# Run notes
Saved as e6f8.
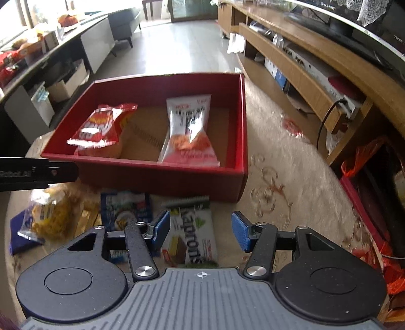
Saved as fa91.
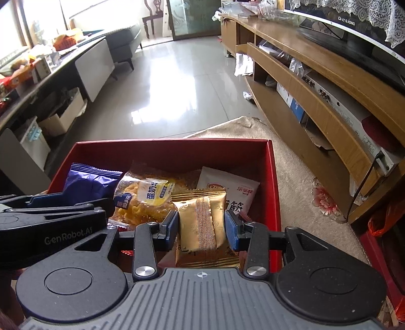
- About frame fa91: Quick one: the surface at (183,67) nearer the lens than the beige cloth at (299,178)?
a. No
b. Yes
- a
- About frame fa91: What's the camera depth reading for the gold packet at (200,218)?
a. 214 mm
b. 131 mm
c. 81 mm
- b
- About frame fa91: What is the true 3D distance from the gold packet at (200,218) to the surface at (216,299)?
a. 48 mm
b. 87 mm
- b
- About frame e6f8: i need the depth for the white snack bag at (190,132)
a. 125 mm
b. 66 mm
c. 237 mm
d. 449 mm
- c
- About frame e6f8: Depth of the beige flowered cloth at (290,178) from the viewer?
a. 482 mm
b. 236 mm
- b
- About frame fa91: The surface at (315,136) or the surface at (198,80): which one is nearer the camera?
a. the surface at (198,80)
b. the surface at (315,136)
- b
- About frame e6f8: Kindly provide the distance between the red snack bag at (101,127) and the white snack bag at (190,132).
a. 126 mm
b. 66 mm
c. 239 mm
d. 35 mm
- a
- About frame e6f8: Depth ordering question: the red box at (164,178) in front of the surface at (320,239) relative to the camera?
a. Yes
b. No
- b
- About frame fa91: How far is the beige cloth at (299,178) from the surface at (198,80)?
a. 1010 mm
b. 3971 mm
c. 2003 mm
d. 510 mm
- a
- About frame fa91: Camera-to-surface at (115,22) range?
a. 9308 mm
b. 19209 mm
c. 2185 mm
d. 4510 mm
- c
